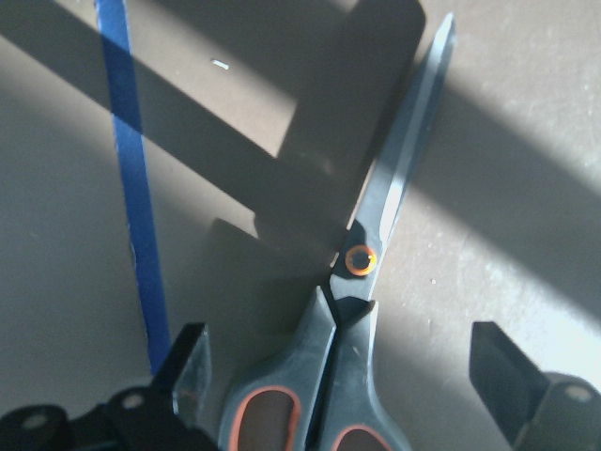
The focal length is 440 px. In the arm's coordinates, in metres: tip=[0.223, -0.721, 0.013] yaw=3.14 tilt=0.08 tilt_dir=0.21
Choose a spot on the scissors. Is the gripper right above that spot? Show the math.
Scissors: pixel (322, 371)
Going straight down, the gripper lands at: (339, 331)
Offset right in the image: about -0.006 m
Offset up in the image: about -0.010 m
Image right, in the arm's axes = (cos(yaw), sin(yaw)) = (cos(3.14), sin(3.14)) = (-1.000, 0.002)
Image up, in the arm's axes = (-sin(yaw), cos(yaw)) = (-0.002, -1.000)
Move = offset right * image right + offset up * image up = -0.006 * (-1.000, 0.002) + (-0.010) * (-0.002, -1.000) = (0.006, 0.010) m
Target = tip + move = (0.223, -0.721) + (0.006, 0.010) = (0.229, -0.711) m
Length of the move = sqrt(0.006^2 + 0.010^2) = 0.012 m
Lined up (within 0.02 m)? 0.012 < 0.02, so yes
